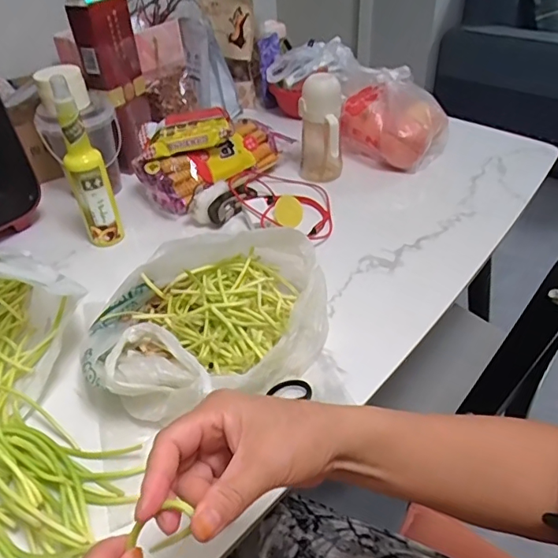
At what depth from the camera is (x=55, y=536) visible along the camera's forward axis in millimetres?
392

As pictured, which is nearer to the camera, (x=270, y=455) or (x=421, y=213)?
(x=270, y=455)

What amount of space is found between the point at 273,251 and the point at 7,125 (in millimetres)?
438

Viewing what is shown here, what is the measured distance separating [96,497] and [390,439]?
0.928ft

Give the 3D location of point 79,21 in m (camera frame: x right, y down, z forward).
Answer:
(-0.312, -0.403, 0.771)

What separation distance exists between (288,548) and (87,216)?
52.3 centimetres

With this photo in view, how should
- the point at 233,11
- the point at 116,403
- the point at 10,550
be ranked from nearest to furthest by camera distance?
1. the point at 10,550
2. the point at 116,403
3. the point at 233,11

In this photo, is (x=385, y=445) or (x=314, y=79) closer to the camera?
(x=385, y=445)

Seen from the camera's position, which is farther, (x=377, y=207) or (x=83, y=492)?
(x=377, y=207)

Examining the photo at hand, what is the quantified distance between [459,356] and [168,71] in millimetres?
783

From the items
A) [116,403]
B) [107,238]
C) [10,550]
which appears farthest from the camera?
[107,238]

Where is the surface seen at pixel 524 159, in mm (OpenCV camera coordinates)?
(433, -211, 866)

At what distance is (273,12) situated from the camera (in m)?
1.324

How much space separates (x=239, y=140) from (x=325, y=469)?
25.81 inches

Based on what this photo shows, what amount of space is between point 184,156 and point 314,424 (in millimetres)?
593

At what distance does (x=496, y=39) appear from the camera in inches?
75.46

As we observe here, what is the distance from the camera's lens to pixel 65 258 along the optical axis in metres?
0.745

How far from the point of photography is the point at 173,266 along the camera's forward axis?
1.919 feet

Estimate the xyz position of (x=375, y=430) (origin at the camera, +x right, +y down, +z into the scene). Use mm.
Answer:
(62, 97, 316)

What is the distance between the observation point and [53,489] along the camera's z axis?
0.439 metres

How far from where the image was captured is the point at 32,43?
1.058 meters

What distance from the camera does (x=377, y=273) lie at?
0.676 m

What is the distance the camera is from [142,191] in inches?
33.82
